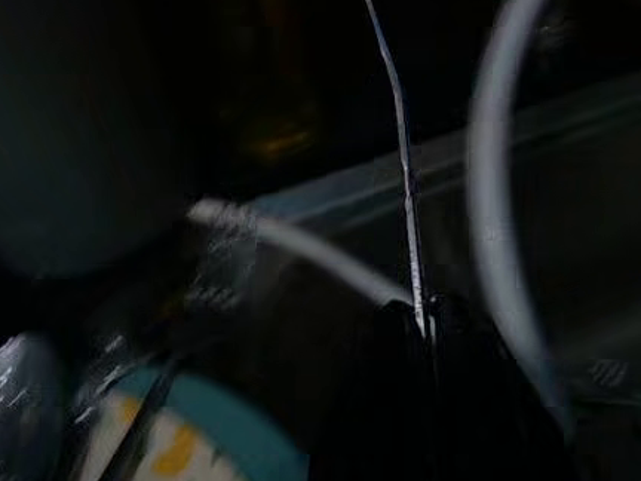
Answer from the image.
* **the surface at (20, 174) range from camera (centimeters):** 26.3
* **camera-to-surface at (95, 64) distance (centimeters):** 25.6
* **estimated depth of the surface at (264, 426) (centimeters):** 18.4
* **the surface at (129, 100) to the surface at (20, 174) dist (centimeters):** 5.5
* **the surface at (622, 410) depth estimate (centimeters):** 43.1
